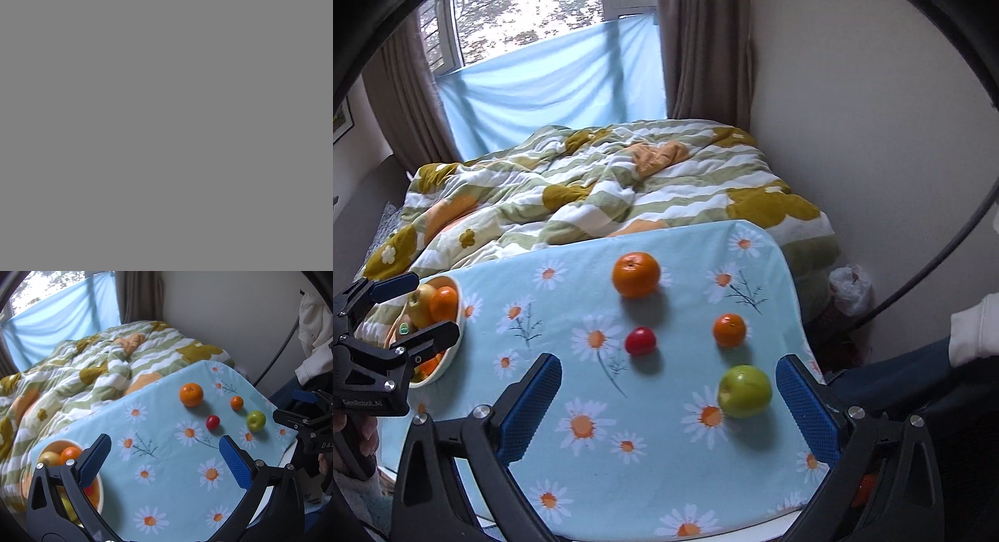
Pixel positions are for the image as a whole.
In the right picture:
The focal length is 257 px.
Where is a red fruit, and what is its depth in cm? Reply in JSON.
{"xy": [640, 341], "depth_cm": 26.1}
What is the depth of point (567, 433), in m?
0.225
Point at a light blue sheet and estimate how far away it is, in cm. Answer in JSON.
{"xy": [549, 96], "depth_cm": 102.3}
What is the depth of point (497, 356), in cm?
27.2
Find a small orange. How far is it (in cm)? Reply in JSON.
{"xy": [729, 330], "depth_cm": 25.6}
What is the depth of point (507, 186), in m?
0.771
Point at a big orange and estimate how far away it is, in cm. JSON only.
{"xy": [636, 274], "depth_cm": 28.5}
